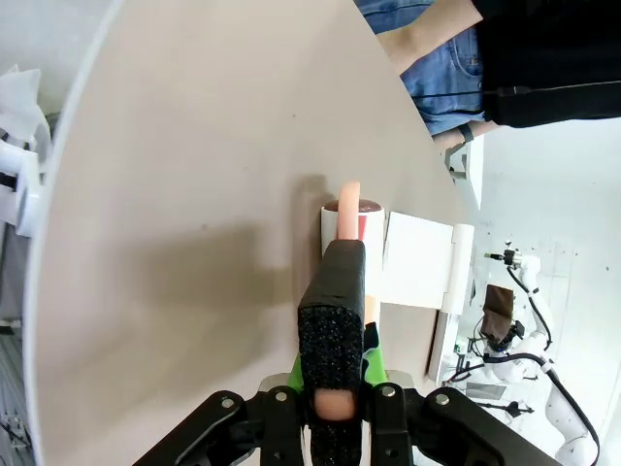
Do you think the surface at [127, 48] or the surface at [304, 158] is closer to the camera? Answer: The surface at [127, 48], it seems.
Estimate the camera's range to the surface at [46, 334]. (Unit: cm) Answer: 9.9 centimetres, roughly.
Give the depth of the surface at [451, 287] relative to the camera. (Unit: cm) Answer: It's roughly 38.8 centimetres from the lens.
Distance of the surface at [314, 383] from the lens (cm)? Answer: About 10.3 centimetres.
